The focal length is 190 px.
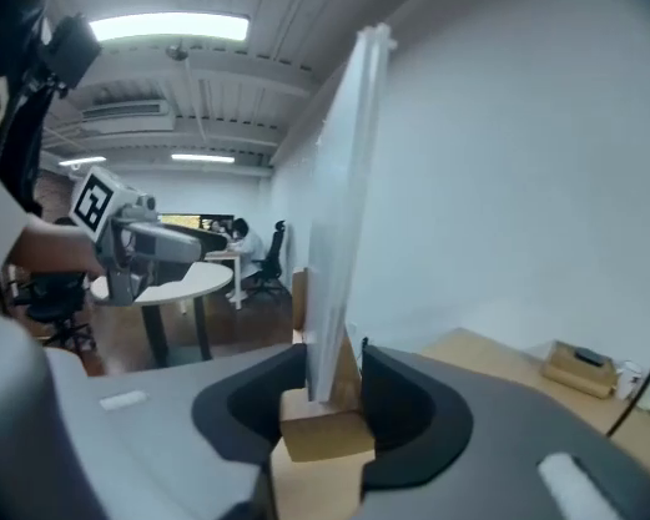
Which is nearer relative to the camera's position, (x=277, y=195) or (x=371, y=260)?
(x=371, y=260)

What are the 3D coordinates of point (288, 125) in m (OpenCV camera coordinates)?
(-0.710, -2.544, 3.093)

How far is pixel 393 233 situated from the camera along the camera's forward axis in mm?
1019

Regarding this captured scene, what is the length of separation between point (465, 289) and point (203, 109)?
14.000ft

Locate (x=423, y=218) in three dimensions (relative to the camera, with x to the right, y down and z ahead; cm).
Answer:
(47.7, -19.9, 83.4)

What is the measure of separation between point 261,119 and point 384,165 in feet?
10.478

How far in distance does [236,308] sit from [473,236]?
2.676 metres

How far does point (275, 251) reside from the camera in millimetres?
2806

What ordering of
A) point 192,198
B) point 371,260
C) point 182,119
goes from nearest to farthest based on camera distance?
point 371,260
point 182,119
point 192,198

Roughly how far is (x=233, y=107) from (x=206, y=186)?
2.389 meters

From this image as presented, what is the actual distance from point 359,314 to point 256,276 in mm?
1970

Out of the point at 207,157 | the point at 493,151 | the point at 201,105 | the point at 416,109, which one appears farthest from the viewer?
the point at 207,157

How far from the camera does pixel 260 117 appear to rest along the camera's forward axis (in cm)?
289.1

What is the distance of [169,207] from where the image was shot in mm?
3943

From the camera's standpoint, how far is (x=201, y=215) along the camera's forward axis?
430.2 centimetres

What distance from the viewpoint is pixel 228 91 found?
6.898 feet

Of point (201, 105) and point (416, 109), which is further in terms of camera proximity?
point (201, 105)

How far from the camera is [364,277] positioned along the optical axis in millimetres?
1274

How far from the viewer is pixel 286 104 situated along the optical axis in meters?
2.478

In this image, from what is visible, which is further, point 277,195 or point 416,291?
point 277,195

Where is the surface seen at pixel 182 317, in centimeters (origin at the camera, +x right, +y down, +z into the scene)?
(-172.9, 70.1, 196.3)

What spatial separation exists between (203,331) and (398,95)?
213.5 centimetres

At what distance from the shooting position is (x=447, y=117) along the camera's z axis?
0.637 m
